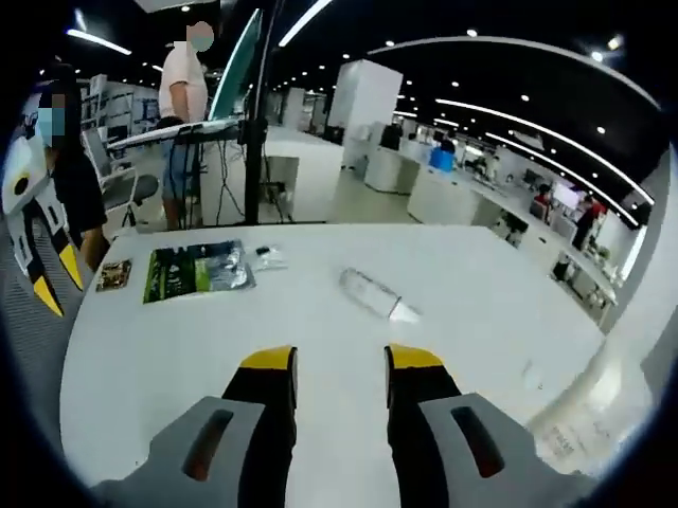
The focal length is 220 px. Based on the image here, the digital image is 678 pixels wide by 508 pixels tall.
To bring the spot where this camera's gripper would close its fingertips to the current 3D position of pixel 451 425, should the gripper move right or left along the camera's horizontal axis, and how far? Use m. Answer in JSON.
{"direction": "right", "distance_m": 0.019}

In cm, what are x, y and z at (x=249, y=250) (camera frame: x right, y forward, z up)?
(-14.3, 33.2, -0.2)

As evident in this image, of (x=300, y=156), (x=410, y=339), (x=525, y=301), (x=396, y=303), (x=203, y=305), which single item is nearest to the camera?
(x=203, y=305)

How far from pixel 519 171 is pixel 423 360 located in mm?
5644

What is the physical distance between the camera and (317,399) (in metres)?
0.168

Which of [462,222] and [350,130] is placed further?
[350,130]

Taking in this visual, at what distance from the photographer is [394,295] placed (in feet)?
1.031

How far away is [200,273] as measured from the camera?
0.851 feet

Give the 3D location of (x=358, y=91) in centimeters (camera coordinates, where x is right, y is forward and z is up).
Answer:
(34.7, 353.0, 304.4)

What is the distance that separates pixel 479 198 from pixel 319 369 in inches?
106.19

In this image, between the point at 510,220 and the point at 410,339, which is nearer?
the point at 410,339

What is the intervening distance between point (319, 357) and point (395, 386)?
15.6 cm

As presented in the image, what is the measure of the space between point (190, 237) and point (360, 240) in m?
0.319

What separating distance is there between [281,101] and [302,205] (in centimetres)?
435.1

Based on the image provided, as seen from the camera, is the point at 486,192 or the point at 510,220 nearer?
the point at 486,192

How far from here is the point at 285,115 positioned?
470.7cm

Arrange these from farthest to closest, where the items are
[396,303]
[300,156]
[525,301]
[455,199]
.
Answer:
[455,199], [300,156], [525,301], [396,303]

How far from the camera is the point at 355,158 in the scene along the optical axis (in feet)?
13.966

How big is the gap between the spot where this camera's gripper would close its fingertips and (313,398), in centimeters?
9.6

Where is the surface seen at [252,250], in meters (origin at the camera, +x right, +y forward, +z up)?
(-0.139, 0.335, -0.002)

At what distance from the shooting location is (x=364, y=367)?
8.17 inches

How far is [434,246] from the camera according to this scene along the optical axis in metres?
0.500

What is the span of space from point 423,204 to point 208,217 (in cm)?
242.6

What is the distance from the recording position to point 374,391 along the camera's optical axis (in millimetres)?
185

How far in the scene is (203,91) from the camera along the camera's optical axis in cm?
96.5

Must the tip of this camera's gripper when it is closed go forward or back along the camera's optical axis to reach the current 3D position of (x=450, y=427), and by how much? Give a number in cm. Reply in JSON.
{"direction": "back", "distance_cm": 8.6}

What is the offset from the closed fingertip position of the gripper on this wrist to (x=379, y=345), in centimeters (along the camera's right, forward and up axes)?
(3.3, 10.8, -5.4)
